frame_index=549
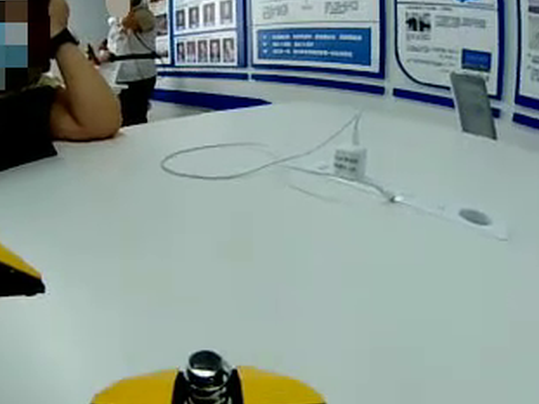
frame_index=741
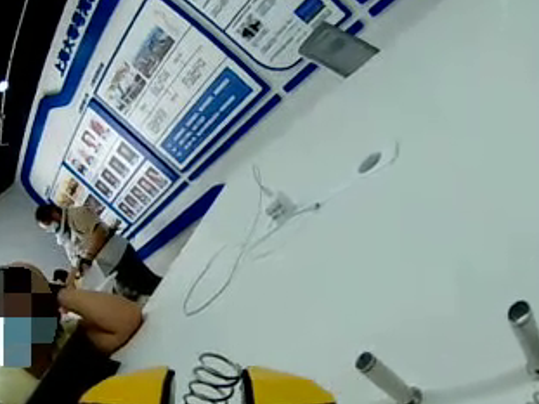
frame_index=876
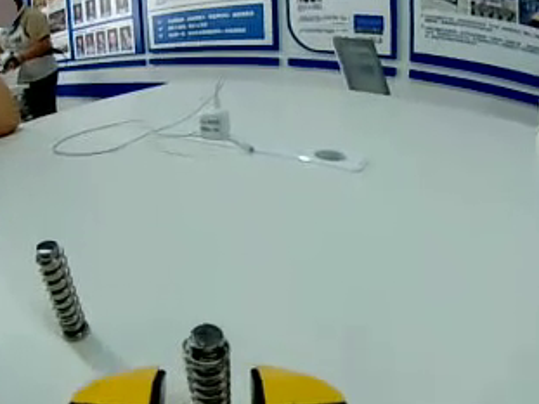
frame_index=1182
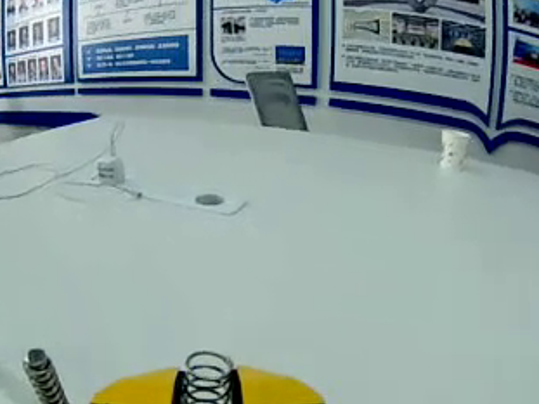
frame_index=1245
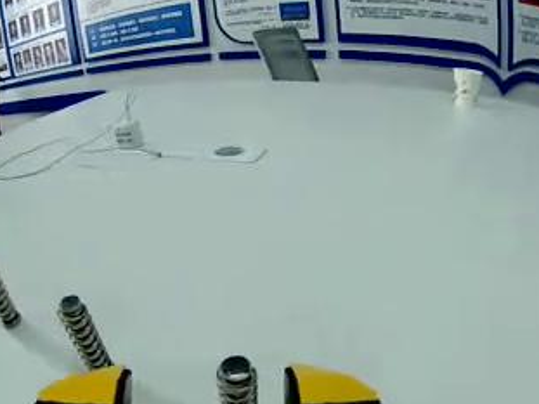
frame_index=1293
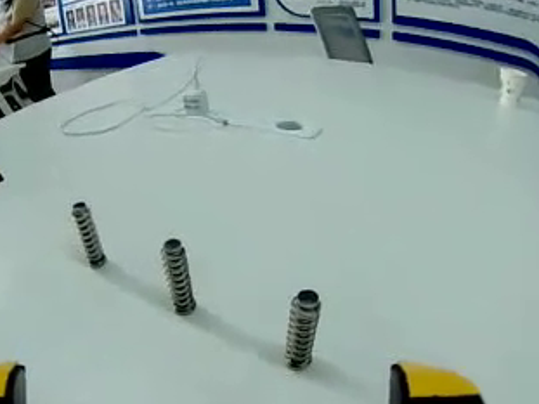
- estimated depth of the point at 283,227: 33 cm.
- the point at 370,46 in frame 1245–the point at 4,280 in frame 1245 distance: 207 cm.
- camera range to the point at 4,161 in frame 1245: 54 cm.
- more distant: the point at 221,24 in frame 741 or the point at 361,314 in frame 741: The point at 221,24 in frame 741.
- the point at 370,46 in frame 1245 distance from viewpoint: 190 cm.
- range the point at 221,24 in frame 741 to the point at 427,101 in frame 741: 200 cm.
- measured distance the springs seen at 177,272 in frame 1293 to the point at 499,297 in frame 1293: 25 cm.
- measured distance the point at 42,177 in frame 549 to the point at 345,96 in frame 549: 221 cm.
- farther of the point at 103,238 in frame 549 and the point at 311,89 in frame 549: The point at 311,89 in frame 549.
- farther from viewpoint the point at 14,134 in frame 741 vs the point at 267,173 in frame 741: The point at 14,134 in frame 741.
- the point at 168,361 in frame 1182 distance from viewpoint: 22 cm.
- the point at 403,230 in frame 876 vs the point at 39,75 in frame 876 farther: The point at 39,75 in frame 876.
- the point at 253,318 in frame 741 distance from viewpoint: 43 cm.
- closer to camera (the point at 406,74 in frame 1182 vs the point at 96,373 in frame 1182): The point at 96,373 in frame 1182.
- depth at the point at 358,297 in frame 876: 21 cm.
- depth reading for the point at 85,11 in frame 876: 287 cm.
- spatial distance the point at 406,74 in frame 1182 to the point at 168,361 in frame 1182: 203 cm.
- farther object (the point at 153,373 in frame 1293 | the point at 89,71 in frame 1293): The point at 89,71 in frame 1293.
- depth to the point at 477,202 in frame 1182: 57 cm.
